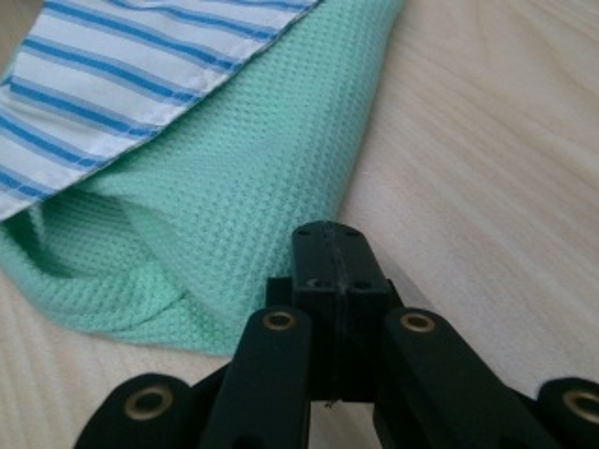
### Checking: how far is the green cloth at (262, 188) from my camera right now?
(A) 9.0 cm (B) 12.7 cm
A

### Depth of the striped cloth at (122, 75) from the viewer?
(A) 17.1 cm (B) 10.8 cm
B

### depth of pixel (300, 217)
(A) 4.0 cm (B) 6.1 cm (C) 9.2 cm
C

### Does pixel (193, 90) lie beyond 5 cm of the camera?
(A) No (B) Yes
B

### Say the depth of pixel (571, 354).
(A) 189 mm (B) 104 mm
B

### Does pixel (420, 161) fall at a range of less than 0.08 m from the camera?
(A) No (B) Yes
A

